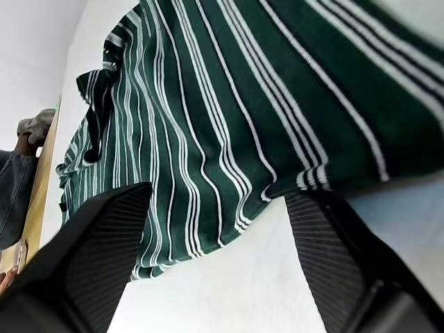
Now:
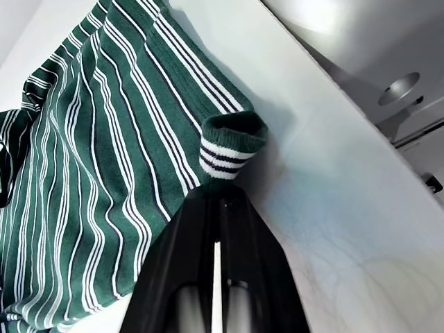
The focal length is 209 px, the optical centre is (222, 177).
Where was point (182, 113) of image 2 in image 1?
[291, 50]
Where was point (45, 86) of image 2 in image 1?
[121, 44]
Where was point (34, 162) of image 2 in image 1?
[119, 120]
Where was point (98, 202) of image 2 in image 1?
[190, 157]
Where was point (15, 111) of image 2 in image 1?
[96, 71]
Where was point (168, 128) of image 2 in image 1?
[271, 74]
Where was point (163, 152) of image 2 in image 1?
[264, 102]
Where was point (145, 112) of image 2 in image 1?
[240, 57]
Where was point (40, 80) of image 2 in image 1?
[118, 38]
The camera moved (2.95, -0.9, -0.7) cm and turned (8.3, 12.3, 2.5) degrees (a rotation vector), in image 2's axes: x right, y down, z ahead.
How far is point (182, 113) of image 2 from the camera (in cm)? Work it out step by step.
In image 1: (291, 50)
Lens distortion: small
Corrected for the turn = (291, 50) rotated by (-8.3, -12.3, -2.5) degrees = (236, 91)
Shift in x = 236 - 182 = 54 px
Pixels from centre = 236 - 222 = 14 px
Depth = (focal length × move right - pixels from centre × move ahead) / shift = (209 × 2.95 - 14 × (-0.7)) / 54 = (616.55 - (-9.8)) / 54 = 626.35 / 54 = 11.6 cm
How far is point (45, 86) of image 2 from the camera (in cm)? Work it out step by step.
In image 1: (121, 44)
Lens distortion: small
Corrected for the turn = (121, 44) rotated by (-8.3, -12.3, -2.5) degrees = (64, 74)
Shift in x = 64 - 45 = 19 px
Pixels from centre = 64 - 222 = -158 px
Depth = (focal length × move right - pixels from centre × move ahead) / shift = (209 × 2.95 - (-158) × (-0.7)) / 19 = (616.55 - 110.6) / 19 = 505.95 / 19 = 26.6 cm
